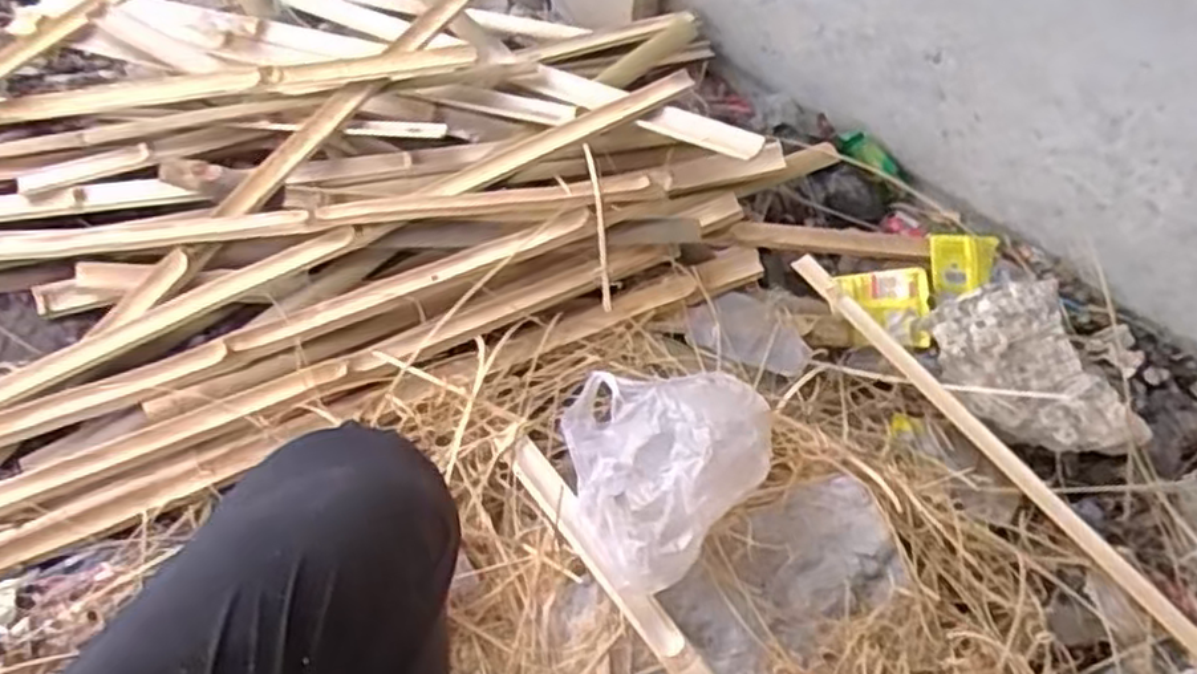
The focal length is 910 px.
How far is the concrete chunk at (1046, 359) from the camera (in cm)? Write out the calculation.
Endpoints: (997, 283), (1108, 454)
Physical size ~ 23.2 cm
Size in the image = sqrt((1108 - 997)**2 + (454 - 283)**2) = 204 px
Distance = focal length * physical size / size in the image = 910 * 23.2 / 204 = 103.5 cm
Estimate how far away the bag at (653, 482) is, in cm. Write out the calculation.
Endpoints: (662, 378), (662, 591)
Physical size ~ 19.9 cm
Size in the image = 591 - 378 = 213 px
Distance = focal length * physical size / size in the image = 910 * 19.9 / 213 = 85.0 cm
